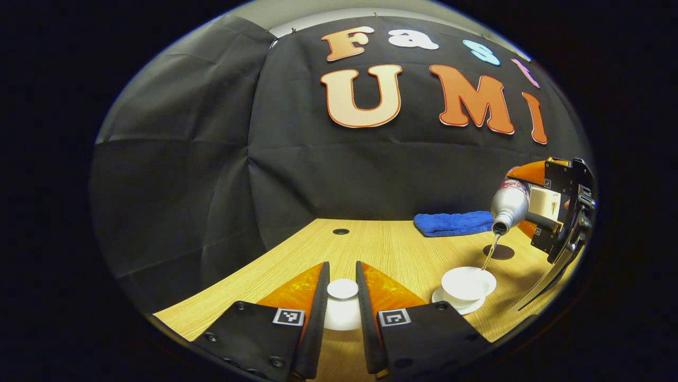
* **the spot at pixel (365, 129) camera depth (millimetres):** 579
* **measured depth of the spot at pixel (336, 218) (millimetres):** 719
* **sensor-to-spot at pixel (249, 192) distance (millimetres):** 638
* **front-most of the spot at pixel (259, 154), the spot at pixel (476, 187):** spot at pixel (476, 187)
